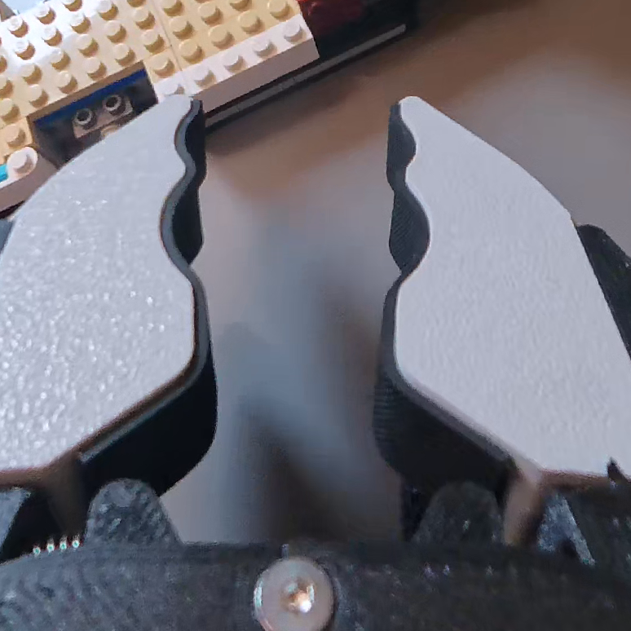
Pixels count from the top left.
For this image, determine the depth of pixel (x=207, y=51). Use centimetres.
14.9 centimetres
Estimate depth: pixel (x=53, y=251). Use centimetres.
8.7 centimetres
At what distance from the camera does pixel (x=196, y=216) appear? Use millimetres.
105 millimetres
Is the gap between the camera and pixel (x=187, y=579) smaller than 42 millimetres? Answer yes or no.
No
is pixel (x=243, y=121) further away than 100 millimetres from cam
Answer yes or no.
Yes
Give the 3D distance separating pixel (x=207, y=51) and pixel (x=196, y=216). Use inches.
2.6 inches
